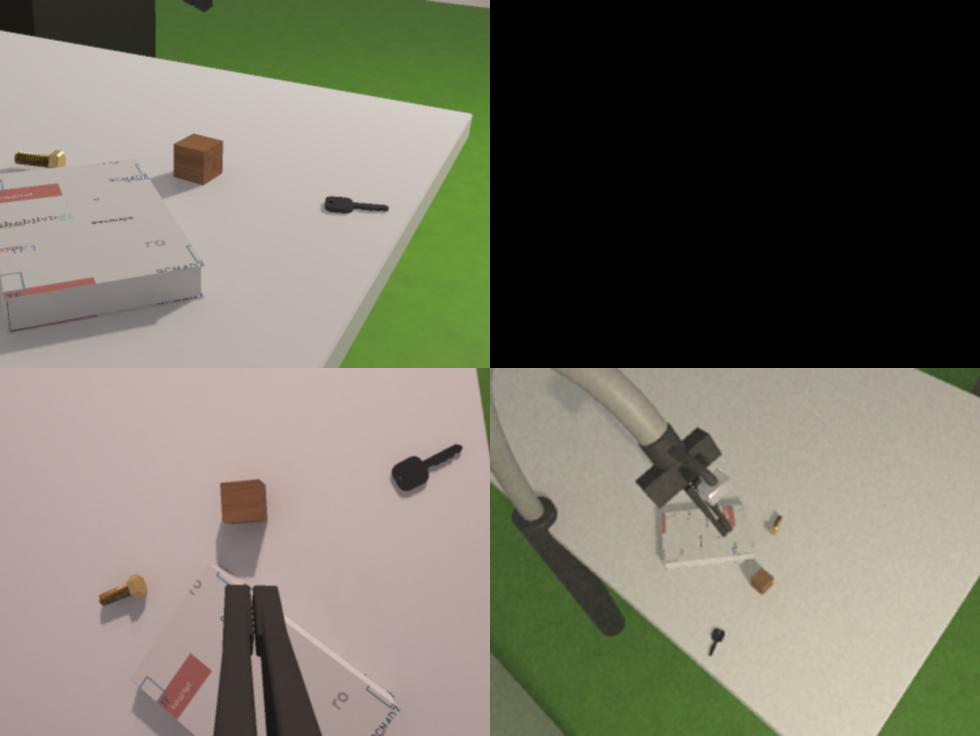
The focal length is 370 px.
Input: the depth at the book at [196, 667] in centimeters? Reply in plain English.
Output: About 30.9 cm.
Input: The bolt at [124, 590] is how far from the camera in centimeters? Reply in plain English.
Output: Approximately 33.3 cm.
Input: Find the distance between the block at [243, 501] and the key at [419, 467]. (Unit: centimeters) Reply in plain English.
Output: Just about 13.8 cm.
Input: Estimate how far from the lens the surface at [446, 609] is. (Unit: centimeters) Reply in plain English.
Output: I'd say 29.0 cm.
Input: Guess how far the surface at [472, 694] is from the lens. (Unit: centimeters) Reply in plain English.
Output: Depth: 28.9 cm.
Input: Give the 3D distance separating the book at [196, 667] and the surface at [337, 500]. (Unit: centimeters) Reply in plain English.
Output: It's about 17.9 cm.
